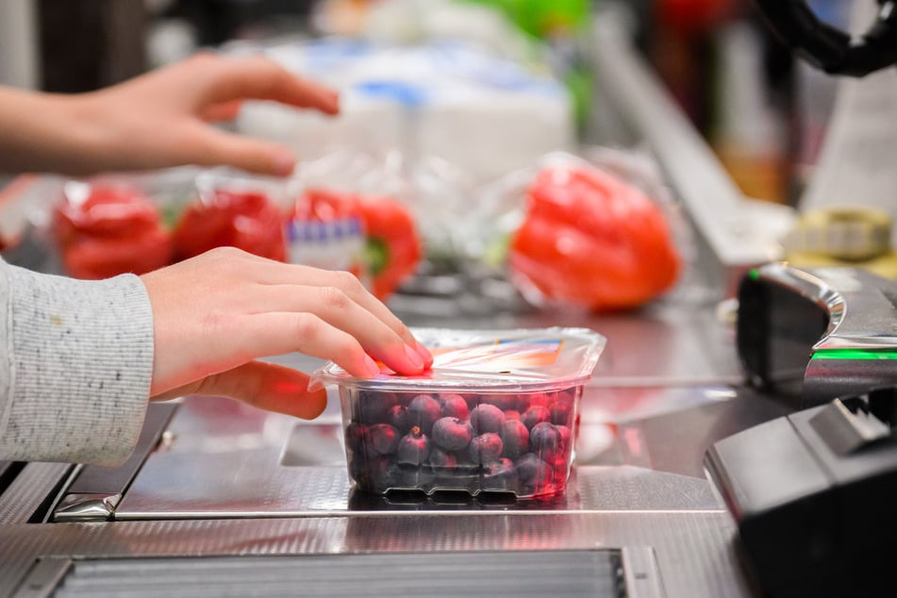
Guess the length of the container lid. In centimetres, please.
14.1 cm

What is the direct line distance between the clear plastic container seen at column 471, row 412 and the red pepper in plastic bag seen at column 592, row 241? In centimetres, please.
45.0 cm

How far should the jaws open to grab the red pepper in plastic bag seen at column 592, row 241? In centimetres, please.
9.5 cm

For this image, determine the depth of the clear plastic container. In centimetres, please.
76.6 cm

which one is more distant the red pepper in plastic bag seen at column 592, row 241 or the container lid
The red pepper in plastic bag

